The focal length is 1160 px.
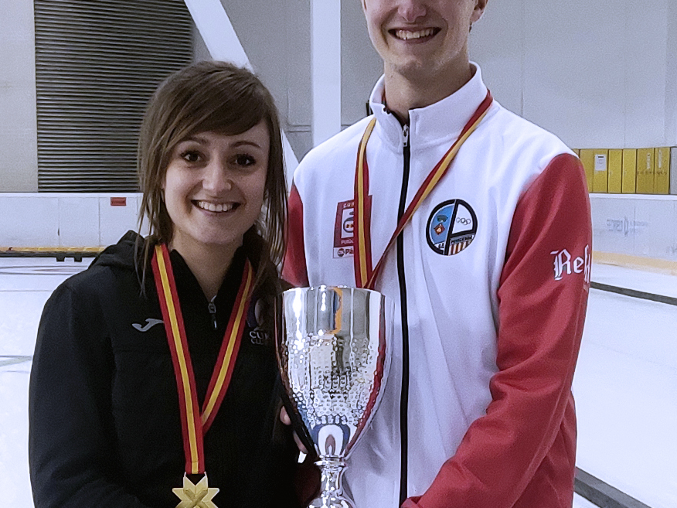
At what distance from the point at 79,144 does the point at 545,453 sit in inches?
683

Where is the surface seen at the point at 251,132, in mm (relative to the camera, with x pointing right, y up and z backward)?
(-115, 161, -1538)

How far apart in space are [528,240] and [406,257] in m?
0.16

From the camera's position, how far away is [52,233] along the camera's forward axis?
15438 mm

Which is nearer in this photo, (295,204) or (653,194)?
(295,204)

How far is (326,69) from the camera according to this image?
16.2 m

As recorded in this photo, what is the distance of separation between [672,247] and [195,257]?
38.0ft

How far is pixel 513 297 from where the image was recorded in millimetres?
1432

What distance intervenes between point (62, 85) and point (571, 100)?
26.3 ft

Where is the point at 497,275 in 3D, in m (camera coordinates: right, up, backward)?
(0.20, -0.03, -1.47)

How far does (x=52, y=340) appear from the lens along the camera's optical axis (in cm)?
148

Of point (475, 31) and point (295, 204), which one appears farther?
point (475, 31)

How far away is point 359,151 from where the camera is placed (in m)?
1.59

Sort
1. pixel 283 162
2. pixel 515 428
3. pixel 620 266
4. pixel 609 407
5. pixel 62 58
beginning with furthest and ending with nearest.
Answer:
1. pixel 62 58
2. pixel 620 266
3. pixel 609 407
4. pixel 283 162
5. pixel 515 428

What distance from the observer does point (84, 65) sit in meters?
18.1

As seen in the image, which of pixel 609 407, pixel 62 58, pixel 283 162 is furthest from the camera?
pixel 62 58

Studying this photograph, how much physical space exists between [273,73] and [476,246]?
59.2 feet

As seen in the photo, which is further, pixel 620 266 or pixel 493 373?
pixel 620 266

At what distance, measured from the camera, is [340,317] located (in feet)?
4.42

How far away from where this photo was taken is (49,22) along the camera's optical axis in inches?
702

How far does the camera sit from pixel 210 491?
57.2 inches

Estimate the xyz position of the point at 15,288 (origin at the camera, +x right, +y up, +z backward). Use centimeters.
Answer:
(-310, -33, -1107)

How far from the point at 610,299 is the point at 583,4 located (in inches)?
364
